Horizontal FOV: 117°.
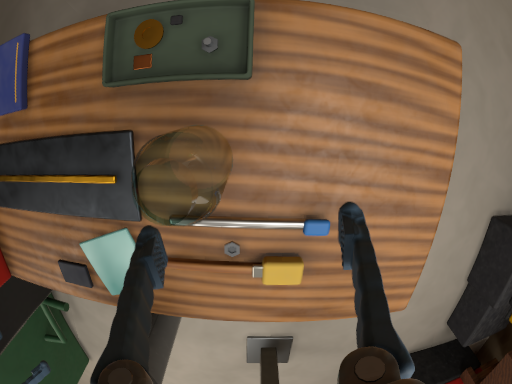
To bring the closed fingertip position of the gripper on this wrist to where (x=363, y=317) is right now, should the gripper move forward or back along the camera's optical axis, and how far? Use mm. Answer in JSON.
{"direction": "back", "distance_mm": 95}

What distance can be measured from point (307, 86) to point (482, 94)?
5.503 ft

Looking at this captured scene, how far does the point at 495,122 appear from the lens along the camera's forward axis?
1.165m

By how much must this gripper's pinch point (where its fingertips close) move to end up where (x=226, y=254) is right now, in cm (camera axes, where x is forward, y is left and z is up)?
(31.6, 5.4, -9.5)

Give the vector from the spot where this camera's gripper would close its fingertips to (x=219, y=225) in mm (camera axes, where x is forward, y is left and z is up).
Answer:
(275, 61, -31)

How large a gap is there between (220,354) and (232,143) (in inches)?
80.06

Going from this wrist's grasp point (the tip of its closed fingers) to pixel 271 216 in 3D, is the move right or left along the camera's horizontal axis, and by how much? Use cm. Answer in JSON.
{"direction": "right", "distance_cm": 3.3}

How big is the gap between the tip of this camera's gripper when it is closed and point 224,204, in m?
0.286

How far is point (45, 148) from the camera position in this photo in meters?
0.402

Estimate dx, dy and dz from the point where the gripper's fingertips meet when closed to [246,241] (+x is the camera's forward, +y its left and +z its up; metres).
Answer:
(0.306, 0.014, -0.066)

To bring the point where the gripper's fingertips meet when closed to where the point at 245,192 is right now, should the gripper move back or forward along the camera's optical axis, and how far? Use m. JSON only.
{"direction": "forward", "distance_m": 0.273}

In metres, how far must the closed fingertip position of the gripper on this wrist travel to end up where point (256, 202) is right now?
0.280

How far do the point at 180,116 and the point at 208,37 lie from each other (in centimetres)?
14.2

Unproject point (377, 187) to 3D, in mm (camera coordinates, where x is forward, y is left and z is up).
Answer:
(444, -233, 9)

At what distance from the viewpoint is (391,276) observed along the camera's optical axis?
517mm

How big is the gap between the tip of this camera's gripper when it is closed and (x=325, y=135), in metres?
0.298

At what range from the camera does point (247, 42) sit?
1.171 ft

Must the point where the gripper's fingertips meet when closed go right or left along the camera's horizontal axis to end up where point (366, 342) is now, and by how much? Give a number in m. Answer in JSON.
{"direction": "right", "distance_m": 0.041}

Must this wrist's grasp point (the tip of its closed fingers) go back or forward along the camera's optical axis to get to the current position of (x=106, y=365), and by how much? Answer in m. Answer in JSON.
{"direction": "back", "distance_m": 0.111}

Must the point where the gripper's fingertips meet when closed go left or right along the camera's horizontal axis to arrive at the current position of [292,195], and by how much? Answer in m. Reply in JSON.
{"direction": "right", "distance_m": 0.070}
